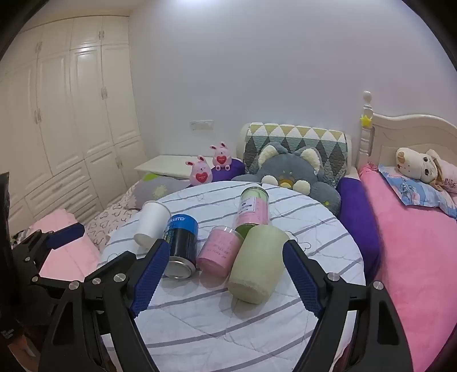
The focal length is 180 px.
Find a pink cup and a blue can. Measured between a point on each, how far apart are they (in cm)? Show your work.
Pink cup: at (216, 257), depth: about 25.3 cm
Blue can: at (181, 231), depth: about 29.3 cm
Difference across the image: about 6.9 cm
Depth difference = 29.3 - 25.3 = 4.0 cm
Total distance = sqrt(difference across the image^2 + depth difference^2) = sqrt(6.9^2 + 4.0^2) = 8.0 cm
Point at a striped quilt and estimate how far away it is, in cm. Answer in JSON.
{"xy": [192, 327], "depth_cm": 19.4}
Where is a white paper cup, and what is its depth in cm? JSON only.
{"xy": [156, 215], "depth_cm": 35.0}
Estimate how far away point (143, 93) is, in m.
1.567
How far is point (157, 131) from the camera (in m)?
1.757
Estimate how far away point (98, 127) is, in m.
1.400
